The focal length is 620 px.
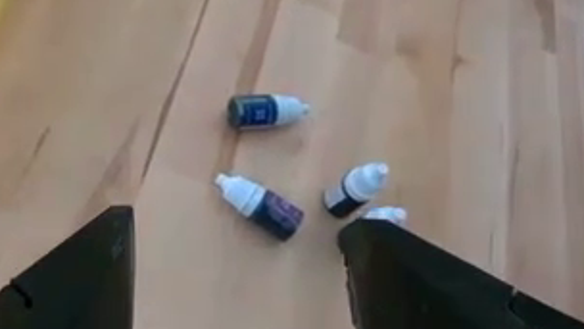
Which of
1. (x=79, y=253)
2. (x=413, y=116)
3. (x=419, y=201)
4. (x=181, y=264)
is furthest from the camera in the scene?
(x=413, y=116)

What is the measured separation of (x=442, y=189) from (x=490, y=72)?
0.380 feet

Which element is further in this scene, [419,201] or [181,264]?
[419,201]

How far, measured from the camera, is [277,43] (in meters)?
0.395

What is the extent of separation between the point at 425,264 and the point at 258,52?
1.015ft

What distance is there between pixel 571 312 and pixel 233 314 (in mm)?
217

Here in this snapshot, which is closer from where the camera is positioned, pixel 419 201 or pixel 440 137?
pixel 419 201

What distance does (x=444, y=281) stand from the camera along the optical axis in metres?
0.083

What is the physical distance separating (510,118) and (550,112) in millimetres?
40

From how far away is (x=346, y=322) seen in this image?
33.7cm

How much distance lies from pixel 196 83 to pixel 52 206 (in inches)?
4.41

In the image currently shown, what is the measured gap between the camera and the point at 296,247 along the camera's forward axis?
0.341 m

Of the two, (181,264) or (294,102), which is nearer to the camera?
(181,264)

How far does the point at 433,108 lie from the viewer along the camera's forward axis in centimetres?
42.9

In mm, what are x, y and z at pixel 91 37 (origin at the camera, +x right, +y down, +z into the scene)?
(-113, -72, 337)

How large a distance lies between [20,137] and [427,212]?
0.238 meters

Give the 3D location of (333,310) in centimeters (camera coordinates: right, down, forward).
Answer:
(2.0, 7.6, 33.6)

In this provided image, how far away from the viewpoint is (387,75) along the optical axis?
423 millimetres

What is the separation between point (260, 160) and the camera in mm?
353

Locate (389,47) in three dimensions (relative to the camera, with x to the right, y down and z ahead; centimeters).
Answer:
(6.4, -8.0, 43.5)

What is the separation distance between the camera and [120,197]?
1.010ft

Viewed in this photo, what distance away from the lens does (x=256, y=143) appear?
1.170ft

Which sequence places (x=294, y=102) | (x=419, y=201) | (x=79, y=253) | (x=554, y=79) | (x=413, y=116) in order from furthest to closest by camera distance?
(x=554, y=79)
(x=413, y=116)
(x=419, y=201)
(x=294, y=102)
(x=79, y=253)
